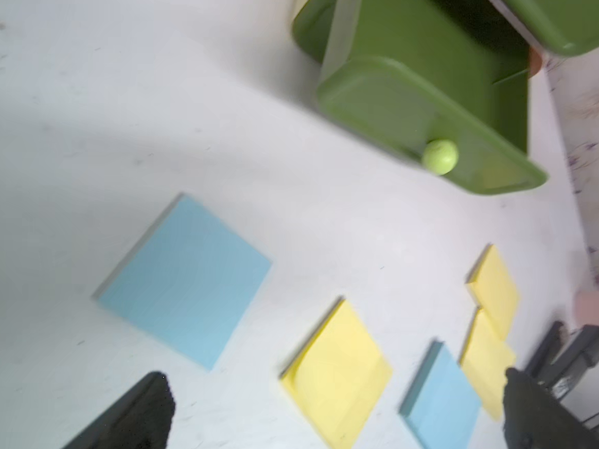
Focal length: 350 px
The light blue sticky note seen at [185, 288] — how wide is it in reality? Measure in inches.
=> The width across the light blue sticky note seen at [185, 288] works out to 3.0 in.
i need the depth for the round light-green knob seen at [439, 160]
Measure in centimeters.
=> Seen from the camera, the round light-green knob seen at [439, 160] lies at a depth of 23.7 cm.
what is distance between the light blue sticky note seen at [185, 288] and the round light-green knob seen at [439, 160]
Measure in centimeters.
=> The straight-line distance between the light blue sticky note seen at [185, 288] and the round light-green knob seen at [439, 160] is 18.4 cm.
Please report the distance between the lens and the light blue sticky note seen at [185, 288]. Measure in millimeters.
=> From the lens, the light blue sticky note seen at [185, 288] is about 220 mm away.
